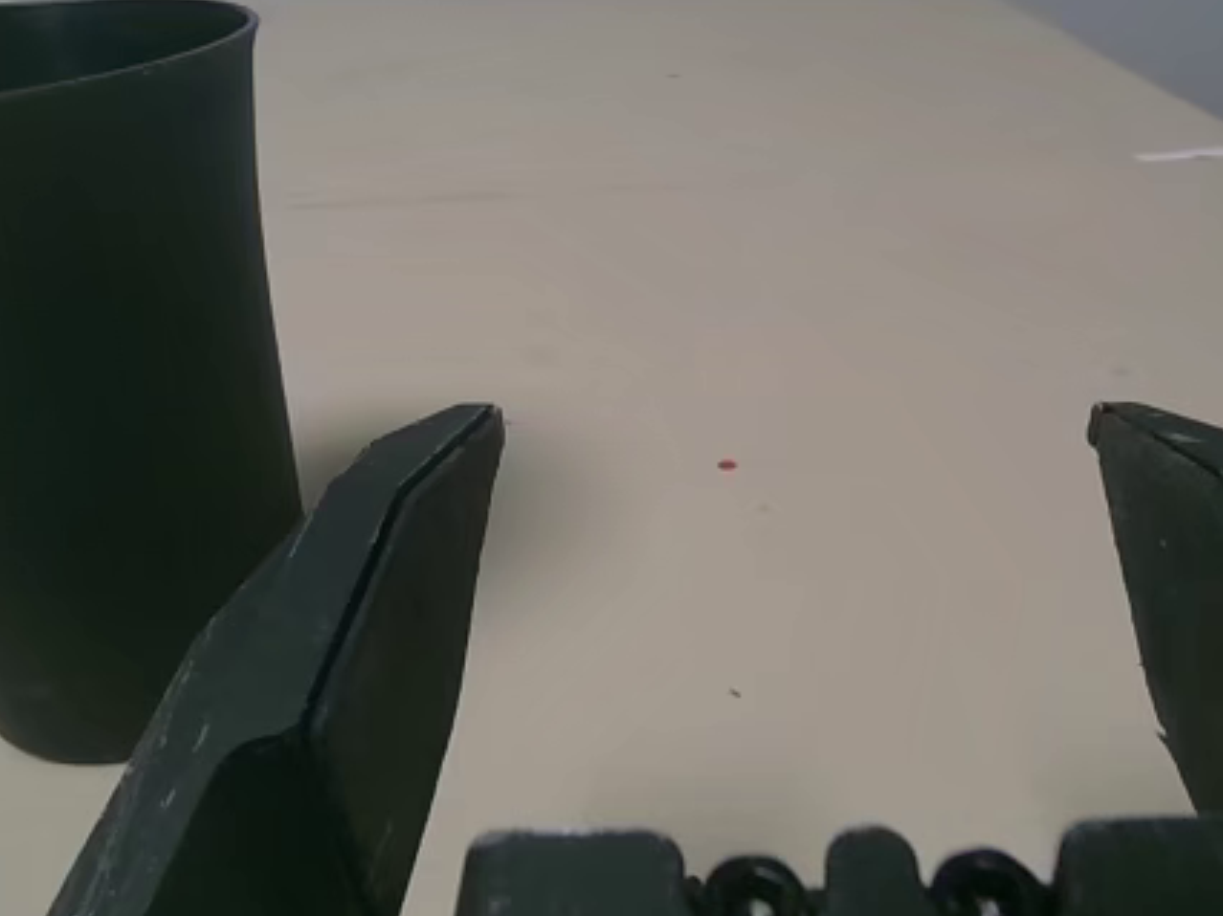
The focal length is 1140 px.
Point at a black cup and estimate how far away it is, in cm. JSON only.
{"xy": [27, 320], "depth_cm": 15.4}
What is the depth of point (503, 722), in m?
0.20
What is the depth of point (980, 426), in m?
0.29
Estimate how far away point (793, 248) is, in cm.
39.8
